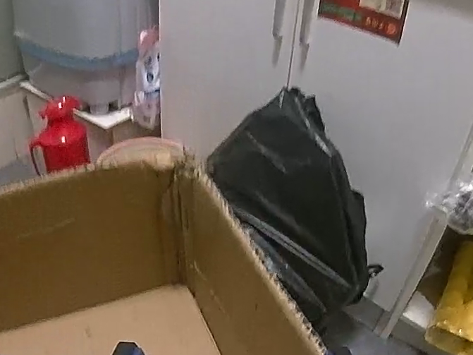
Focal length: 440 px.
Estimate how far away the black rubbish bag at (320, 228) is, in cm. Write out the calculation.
Real size ≈ 37.1 cm
Edges: (248, 115), (362, 295)
Size in pixels = √((362 − 248)² + (295 − 115)²) = 213 px
Depth = focal length × real size / size in pixels = 440 × 37.1 / 213 = 76.6 cm
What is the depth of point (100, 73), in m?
0.968
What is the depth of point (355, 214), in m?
0.694
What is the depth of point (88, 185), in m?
0.307
